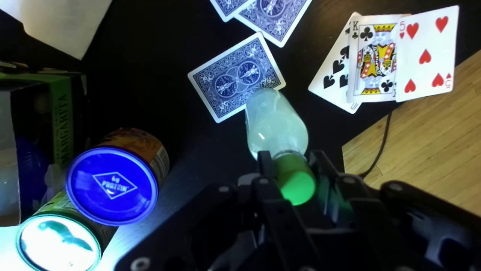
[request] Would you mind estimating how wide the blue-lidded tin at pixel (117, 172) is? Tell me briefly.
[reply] About 8.2 cm.
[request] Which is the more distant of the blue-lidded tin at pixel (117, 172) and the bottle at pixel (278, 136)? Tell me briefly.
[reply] The farther one is the blue-lidded tin.
